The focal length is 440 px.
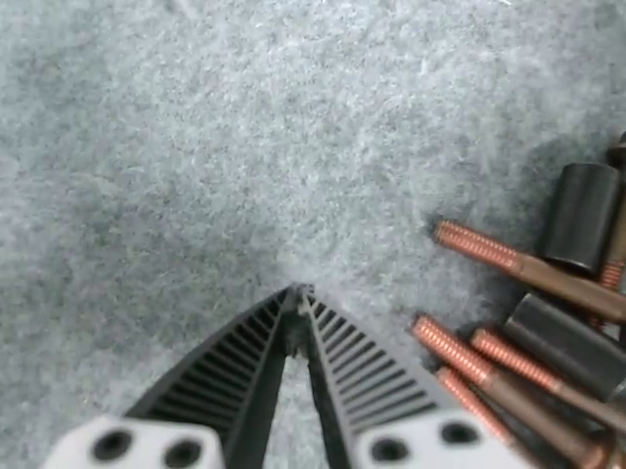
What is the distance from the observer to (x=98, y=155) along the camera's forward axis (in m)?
0.169

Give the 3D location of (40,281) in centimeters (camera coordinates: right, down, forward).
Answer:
(-9.8, 1.7, 16.1)

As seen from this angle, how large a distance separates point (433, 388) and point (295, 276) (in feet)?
0.253

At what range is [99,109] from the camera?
17.2cm

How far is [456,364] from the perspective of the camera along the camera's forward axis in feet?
0.481

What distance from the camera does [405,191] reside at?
16.3 cm

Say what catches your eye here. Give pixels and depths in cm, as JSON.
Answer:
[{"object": "bolts", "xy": [489, 365], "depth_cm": 14.5}]

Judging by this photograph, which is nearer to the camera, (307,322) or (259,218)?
(307,322)

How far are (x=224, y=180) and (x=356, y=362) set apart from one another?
0.308ft

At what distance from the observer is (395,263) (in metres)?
0.158

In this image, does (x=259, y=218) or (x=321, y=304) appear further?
(x=259, y=218)

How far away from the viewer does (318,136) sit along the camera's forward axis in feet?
0.550

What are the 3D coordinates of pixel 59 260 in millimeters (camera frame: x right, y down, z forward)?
(-92, 9, 162)

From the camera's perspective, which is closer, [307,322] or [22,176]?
[307,322]

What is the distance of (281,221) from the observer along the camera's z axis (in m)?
0.162

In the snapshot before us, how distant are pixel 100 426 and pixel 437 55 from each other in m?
0.165

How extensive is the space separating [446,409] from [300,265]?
0.278 ft

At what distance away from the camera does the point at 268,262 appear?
6.28 inches
